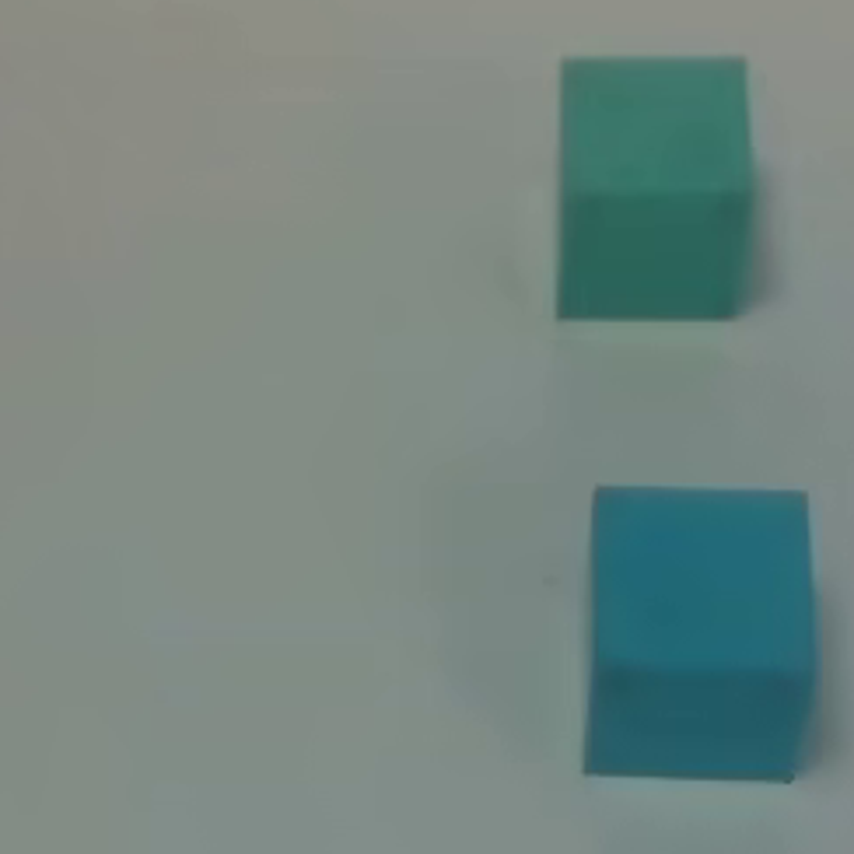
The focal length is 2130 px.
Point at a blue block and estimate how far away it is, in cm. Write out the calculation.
Position in the image: (705, 607)
Edges: (699, 774), (708, 491)
Span in pixels = sqrt((708 - 699)^2 + (774 - 491)^2) = 283 px
True span ≈ 5.3 cm
Distance = focal length * true span / span in pixels = 2130 * 5.3 / 283 = 39.9 cm
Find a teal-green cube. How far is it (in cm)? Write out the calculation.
Position in the image: (659, 159)
Edges: (656, 61), (656, 316)
Span in pixels = 316 - 61 = 255 px
True span ≈ 5.5 cm
Distance = focal length * true span / span in pixels = 2130 * 5.5 / 255 = 45.9 cm
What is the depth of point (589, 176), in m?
0.45
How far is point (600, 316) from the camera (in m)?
0.47
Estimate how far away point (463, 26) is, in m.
0.54
